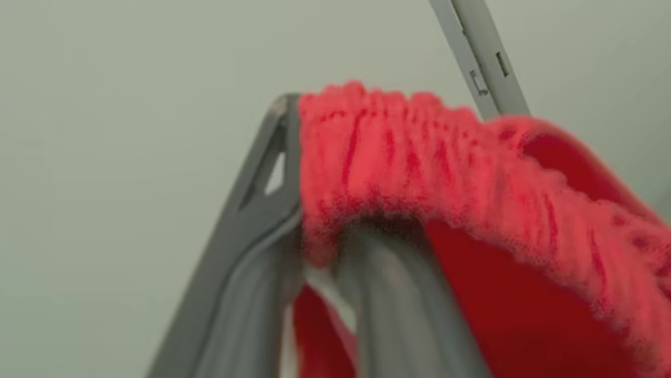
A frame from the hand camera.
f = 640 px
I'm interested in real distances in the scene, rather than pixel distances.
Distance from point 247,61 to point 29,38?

Somewhere around 208mm.

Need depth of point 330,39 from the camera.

Estimated at 675mm.

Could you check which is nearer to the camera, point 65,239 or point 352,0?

The nearer one is point 65,239.

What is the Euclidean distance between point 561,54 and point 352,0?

roughly 342mm

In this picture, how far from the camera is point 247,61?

Maybe 625mm.

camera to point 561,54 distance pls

Approximately 862mm.

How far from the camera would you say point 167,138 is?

Estimated at 593mm.

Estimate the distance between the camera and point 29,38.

Point 29,38 sits about 510mm away.

